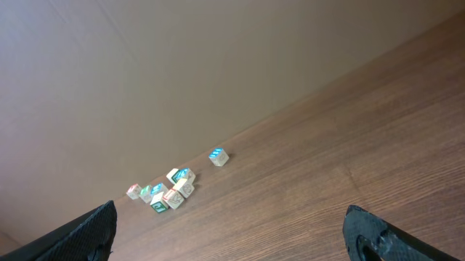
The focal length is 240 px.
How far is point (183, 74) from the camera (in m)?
0.587
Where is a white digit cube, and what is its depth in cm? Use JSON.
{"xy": [133, 192], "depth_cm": 66.6}
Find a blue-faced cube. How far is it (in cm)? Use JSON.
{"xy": [158, 205], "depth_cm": 52.4}
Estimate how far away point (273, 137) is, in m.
0.516
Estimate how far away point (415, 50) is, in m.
0.482
